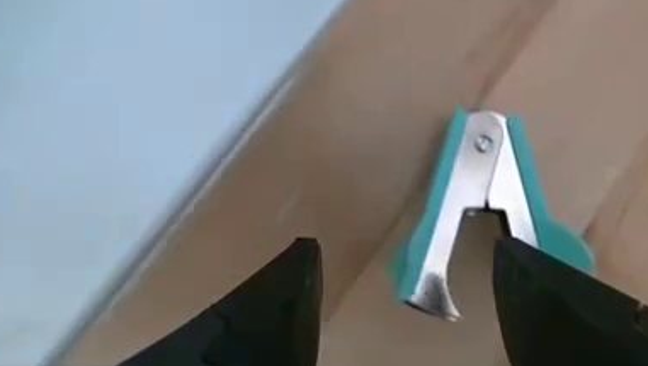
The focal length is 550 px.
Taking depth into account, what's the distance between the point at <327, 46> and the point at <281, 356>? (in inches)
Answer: approx. 4.1 inches
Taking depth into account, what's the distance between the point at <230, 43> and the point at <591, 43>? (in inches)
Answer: approx. 4.2 inches
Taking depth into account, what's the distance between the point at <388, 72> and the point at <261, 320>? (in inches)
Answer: approx. 4.1 inches
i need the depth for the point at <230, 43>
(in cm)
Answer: approx. 15.2 centimeters
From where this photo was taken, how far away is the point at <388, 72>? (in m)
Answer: approx. 0.158 meters
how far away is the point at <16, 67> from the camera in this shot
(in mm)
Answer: approx. 148 millimeters
